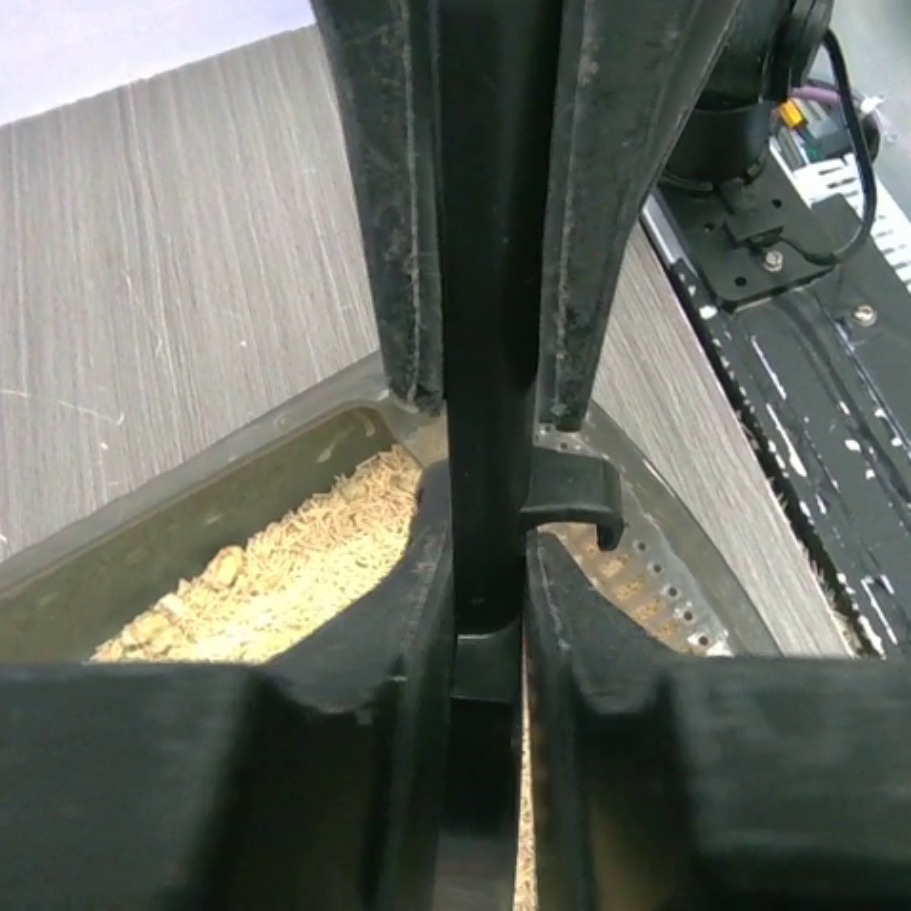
### How far do I need to slide sideways to line up with the litter box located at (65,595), in cm?
Left 19.0 centimetres.

### If the end effector travels 3 centimetres straight along where it's pointed, does it stop short of the litter box? True or false?
True.

